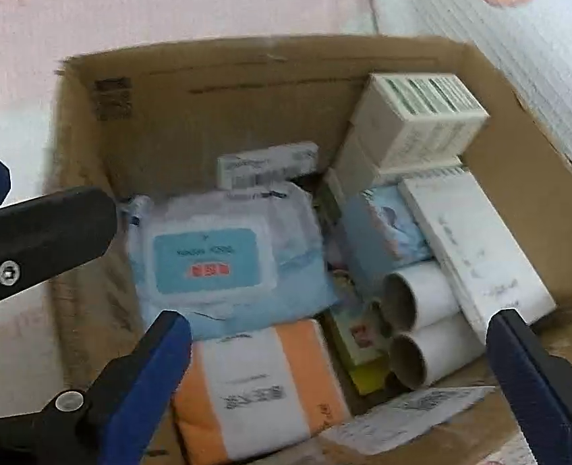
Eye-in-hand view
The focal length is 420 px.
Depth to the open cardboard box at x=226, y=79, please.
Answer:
245mm
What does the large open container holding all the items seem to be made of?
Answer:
It seems to be made of brown cardboard.
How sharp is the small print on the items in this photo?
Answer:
The small print is blurry and mostly unreadable.
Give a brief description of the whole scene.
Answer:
An open brown box is filled with assorted packaged goods, including a blue soft pack, an orange-and-white pack, white cartons and a pair of pale tubes. Dark gripper parts reach in from the left and right edges of the photo.
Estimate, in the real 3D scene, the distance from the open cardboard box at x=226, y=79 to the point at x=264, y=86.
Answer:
26mm
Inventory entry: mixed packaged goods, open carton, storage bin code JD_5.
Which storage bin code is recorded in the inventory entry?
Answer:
The recorded storage bin code is JD_5.
